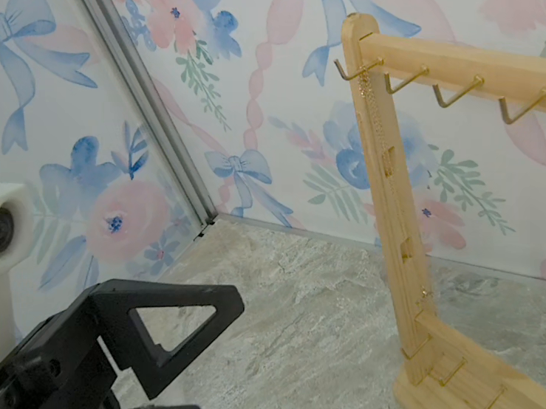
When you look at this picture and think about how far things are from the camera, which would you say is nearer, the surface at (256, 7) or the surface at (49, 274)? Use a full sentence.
In this photo, of the surface at (256, 7) and the surface at (49, 274), the one closer to the camera is the surface at (256, 7).
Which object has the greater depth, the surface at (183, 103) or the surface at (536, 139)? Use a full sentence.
In terms of distance to the camera, between the surface at (183, 103) and the surface at (536, 139) the larger belongs to the surface at (183, 103).
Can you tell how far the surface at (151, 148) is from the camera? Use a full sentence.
By my estimate, the surface at (151, 148) is 87.3 centimeters from the camera.
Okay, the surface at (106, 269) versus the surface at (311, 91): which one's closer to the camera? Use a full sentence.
Looking at the surface at (106, 269) and the surface at (311, 91), what sits nearer the lens is the surface at (311, 91).
